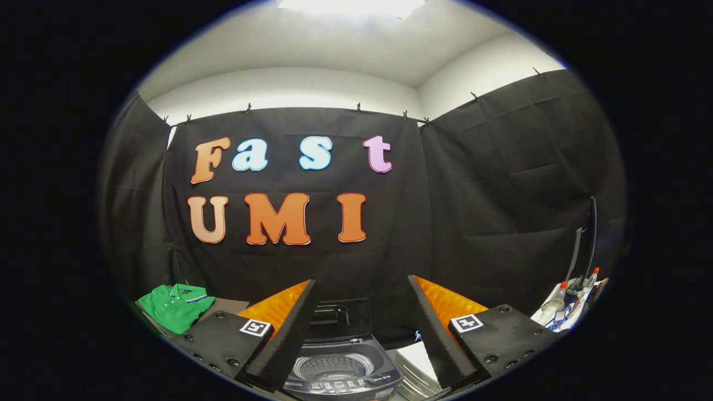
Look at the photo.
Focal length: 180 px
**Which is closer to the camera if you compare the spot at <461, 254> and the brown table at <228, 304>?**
the brown table at <228, 304>

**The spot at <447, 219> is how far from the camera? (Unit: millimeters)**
1133 millimeters

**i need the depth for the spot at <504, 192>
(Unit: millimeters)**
796 millimeters

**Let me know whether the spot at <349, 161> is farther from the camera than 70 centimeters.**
yep

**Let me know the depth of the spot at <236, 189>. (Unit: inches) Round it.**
39 inches

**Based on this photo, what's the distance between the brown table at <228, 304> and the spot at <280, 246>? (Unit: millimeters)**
589 millimeters

